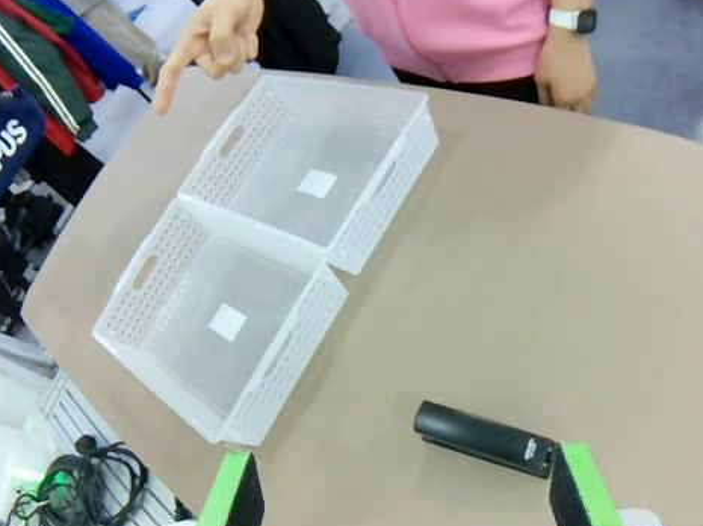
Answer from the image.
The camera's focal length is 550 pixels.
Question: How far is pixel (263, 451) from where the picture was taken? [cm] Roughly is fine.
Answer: 55

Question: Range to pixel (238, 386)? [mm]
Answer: 603

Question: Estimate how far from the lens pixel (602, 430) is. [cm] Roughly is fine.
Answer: 41

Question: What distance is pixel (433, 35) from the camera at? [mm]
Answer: 714

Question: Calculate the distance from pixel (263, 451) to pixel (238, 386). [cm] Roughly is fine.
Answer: 9

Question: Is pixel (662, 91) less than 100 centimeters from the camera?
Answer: nope

